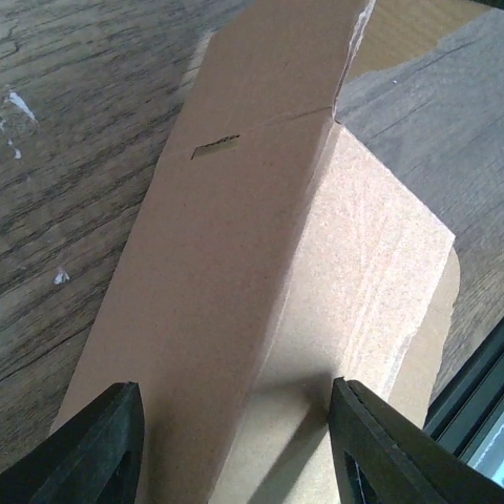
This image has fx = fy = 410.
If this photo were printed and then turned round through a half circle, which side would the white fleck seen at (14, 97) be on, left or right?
right
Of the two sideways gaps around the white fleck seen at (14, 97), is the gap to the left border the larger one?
no
